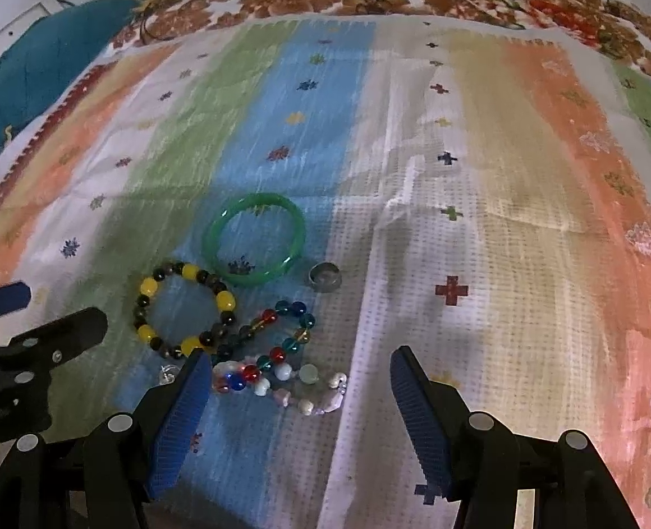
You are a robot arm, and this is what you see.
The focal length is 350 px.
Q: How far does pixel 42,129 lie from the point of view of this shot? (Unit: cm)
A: 44.9 cm.
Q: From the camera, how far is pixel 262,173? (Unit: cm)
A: 27.9 cm.
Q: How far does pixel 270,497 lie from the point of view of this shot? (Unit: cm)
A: 15.3 cm.
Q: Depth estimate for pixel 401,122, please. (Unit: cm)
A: 28.9 cm.
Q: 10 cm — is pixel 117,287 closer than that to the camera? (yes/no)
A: No.
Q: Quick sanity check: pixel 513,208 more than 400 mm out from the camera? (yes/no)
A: No.
